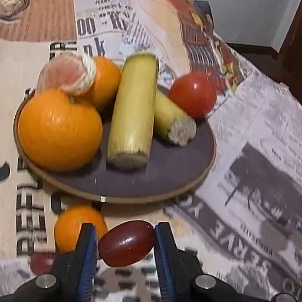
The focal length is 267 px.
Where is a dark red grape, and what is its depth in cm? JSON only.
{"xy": [127, 249], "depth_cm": 11.7}
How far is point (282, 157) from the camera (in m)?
0.281
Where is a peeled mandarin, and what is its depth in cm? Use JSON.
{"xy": [66, 79], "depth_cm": 19.5}
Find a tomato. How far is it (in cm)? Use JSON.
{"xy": [193, 94], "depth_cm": 25.8}
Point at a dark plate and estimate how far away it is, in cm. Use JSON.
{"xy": [170, 174], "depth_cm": 22.8}
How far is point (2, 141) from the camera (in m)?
0.231
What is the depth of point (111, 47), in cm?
37.0
